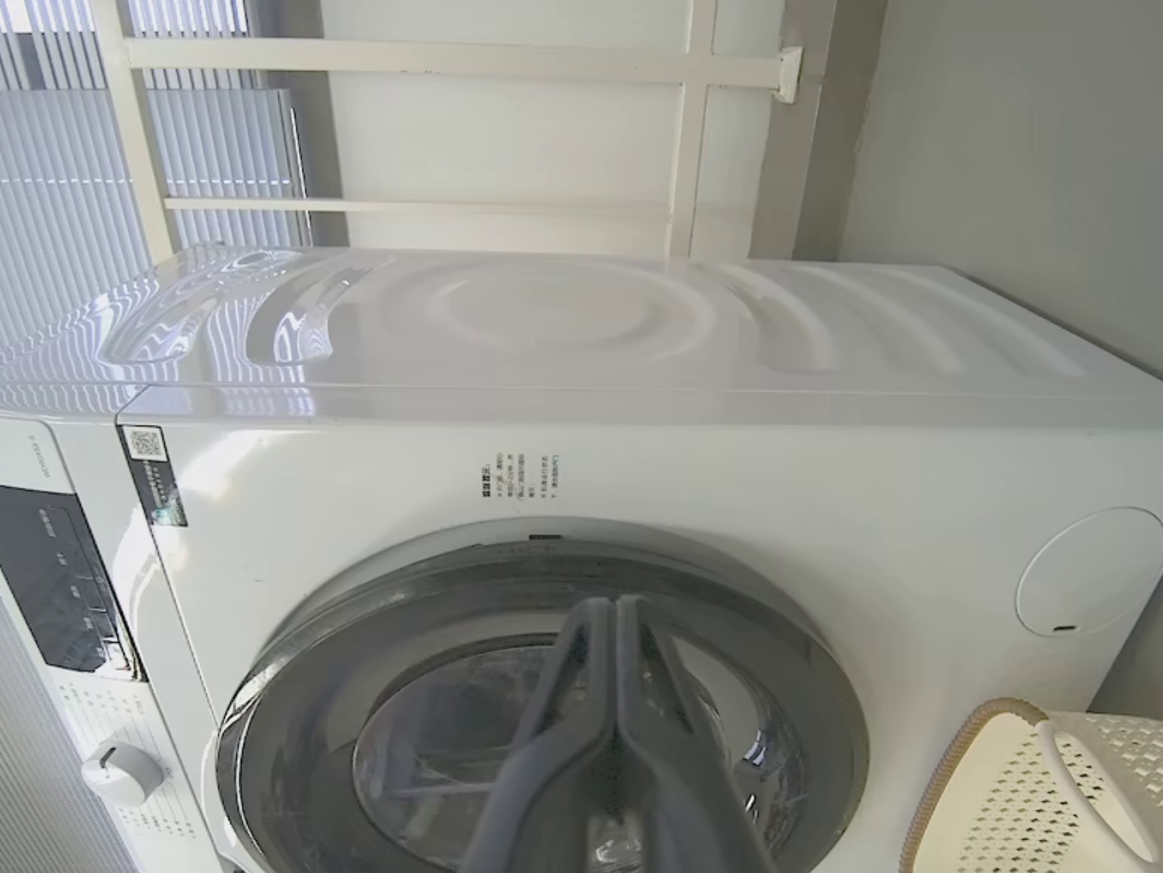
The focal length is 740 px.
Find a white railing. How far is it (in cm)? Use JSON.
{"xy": [688, 68], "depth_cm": 100.1}
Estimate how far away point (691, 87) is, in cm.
101.8
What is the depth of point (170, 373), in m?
0.433
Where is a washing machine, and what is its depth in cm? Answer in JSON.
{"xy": [314, 466], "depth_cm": 40.4}
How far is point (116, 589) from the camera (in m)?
0.452
